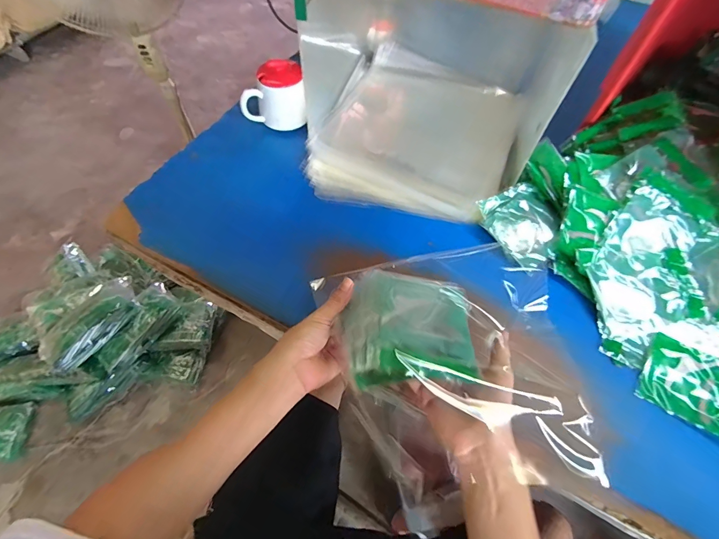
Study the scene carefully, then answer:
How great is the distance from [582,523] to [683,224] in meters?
0.99

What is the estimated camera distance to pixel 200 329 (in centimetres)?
116.5

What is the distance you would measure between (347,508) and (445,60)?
916 millimetres

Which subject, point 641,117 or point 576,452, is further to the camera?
point 641,117

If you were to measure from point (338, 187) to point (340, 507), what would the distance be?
1.925 ft

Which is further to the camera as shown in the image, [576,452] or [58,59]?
[58,59]

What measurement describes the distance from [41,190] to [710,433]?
2276mm

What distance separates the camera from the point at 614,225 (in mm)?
522

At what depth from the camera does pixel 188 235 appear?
2.026 ft

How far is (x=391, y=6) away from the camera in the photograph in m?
0.70

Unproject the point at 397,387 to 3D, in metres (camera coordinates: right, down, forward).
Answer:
(0.048, 0.151, 0.457)

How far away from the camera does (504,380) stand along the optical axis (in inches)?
14.68

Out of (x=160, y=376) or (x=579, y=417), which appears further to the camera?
(x=160, y=376)

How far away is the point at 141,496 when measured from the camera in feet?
1.09

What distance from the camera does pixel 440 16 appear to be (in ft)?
2.23

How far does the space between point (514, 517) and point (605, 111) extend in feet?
2.11

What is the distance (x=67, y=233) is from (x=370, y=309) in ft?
5.39

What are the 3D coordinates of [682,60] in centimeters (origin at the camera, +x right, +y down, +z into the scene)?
(65.7, -42.6, 72.7)

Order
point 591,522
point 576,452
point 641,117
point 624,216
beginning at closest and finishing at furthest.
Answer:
point 576,452, point 624,216, point 641,117, point 591,522

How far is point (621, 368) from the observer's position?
18.50 inches

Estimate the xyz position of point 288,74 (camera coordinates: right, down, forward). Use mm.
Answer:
(-126, -347, 632)

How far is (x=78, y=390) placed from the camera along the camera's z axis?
3.657ft

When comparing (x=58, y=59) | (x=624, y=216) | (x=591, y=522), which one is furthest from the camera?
(x=58, y=59)
